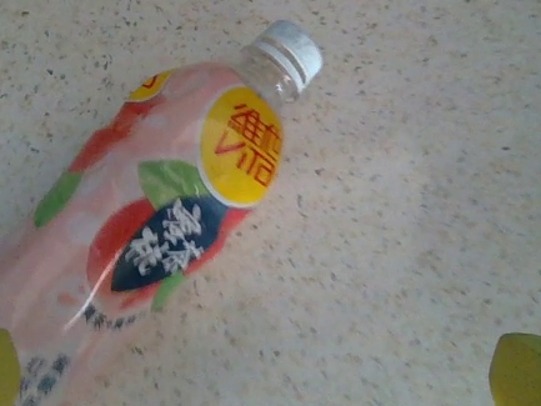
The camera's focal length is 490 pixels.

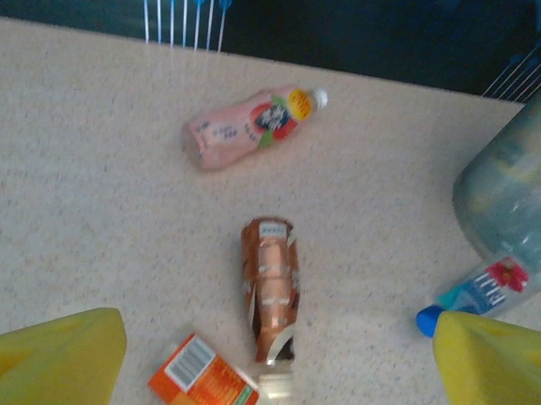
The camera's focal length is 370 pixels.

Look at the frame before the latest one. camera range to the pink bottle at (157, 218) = 16.9cm
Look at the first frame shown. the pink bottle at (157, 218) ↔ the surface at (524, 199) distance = 20.7cm
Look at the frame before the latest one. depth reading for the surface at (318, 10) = 26.3cm
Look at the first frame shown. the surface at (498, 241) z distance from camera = 26.6cm
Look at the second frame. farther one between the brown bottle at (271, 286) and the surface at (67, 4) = the surface at (67, 4)
